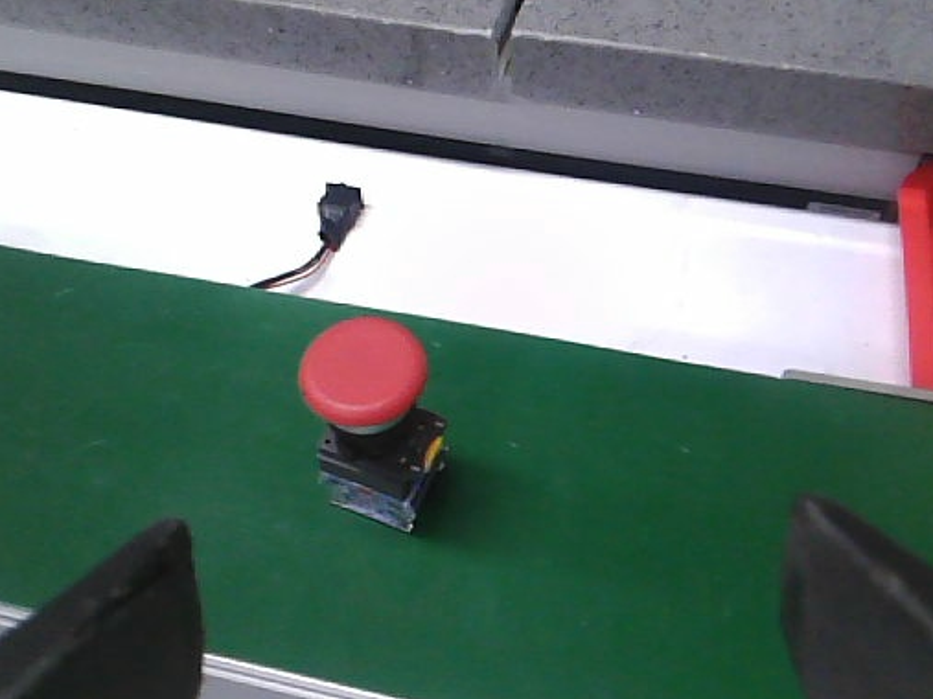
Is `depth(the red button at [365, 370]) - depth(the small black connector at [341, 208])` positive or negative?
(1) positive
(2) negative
2
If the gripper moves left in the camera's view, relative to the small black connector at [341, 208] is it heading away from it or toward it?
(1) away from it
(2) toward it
2
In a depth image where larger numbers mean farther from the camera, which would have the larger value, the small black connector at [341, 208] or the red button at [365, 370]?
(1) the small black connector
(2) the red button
1
